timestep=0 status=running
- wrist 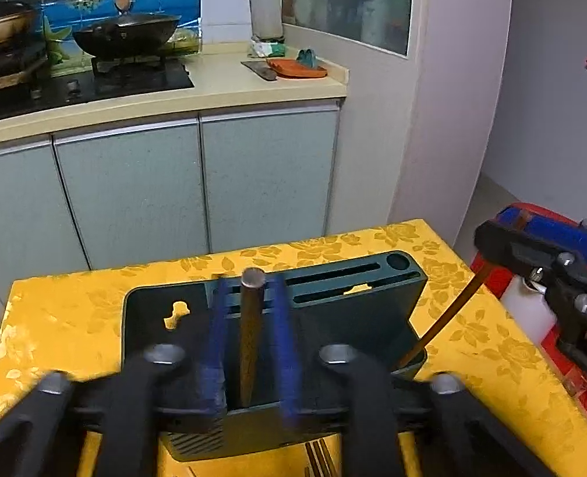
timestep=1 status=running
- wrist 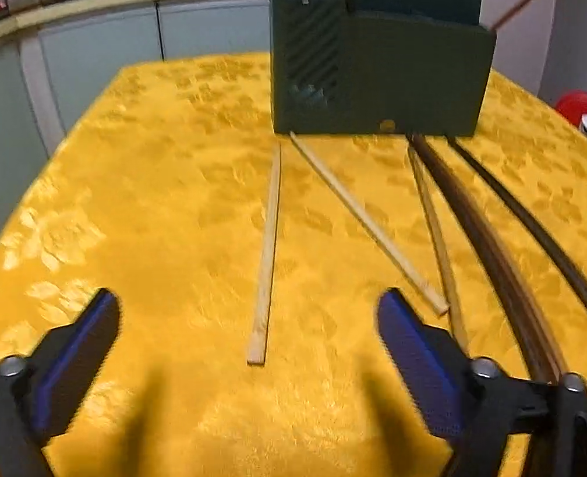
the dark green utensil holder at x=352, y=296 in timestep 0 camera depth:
9 inches.
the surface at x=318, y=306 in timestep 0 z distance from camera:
9 inches.
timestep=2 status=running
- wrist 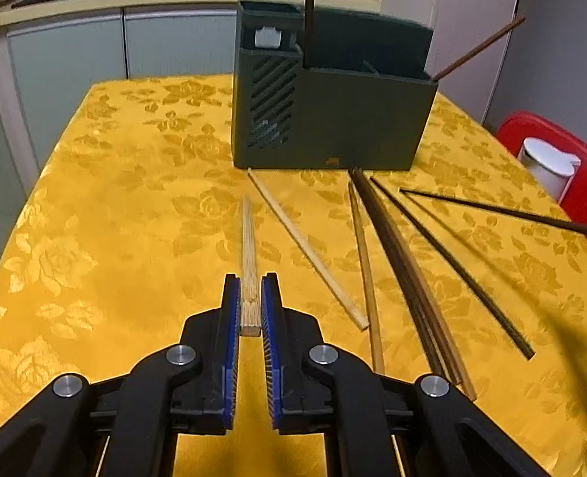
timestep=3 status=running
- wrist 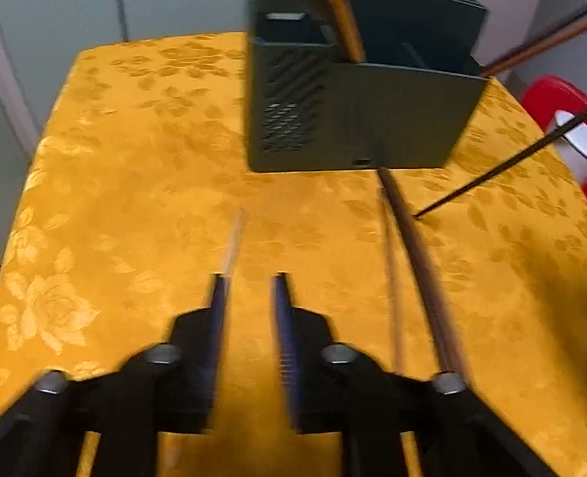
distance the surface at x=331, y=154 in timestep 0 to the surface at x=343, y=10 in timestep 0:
16 inches.
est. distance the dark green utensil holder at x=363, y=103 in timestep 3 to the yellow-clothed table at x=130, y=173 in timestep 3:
8 inches.
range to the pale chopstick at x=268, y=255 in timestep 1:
8 inches.
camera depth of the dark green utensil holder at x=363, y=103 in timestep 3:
10 inches.
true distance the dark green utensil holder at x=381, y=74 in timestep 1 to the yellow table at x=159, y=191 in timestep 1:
8 inches.
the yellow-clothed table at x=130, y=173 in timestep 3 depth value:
12 inches.
